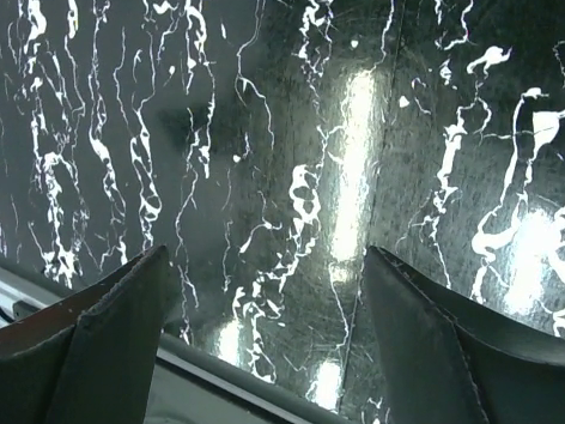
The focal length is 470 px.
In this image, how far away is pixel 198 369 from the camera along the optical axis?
460 millimetres

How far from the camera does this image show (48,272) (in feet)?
1.785

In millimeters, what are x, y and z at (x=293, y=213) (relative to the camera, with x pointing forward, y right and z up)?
(355, 8, -1)

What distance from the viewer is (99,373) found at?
0.296 ft

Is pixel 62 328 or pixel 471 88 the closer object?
pixel 62 328

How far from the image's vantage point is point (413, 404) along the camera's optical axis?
104mm

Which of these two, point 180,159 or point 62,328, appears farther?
point 180,159

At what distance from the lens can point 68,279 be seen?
52.7cm

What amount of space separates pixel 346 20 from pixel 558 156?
0.148 metres

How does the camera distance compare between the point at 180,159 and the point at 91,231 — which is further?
the point at 91,231

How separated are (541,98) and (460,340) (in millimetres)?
224

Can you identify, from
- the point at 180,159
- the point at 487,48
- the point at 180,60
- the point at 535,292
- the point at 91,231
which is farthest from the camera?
the point at 91,231

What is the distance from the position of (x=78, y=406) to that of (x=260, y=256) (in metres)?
0.302

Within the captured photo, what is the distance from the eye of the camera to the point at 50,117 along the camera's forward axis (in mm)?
463

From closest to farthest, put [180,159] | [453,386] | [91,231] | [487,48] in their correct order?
[453,386], [487,48], [180,159], [91,231]

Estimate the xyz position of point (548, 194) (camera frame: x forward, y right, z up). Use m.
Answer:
(0.267, 0.151, 0.010)

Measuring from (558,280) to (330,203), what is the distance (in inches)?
5.82

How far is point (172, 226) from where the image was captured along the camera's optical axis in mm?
421

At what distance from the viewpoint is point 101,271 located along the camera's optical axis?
493mm

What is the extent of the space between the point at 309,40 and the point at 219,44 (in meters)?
0.074

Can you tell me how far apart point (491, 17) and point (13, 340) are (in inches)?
10.69

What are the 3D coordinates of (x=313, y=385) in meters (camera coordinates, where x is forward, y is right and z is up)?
(0.394, 0.025, -0.144)

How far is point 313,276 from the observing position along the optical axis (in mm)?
362
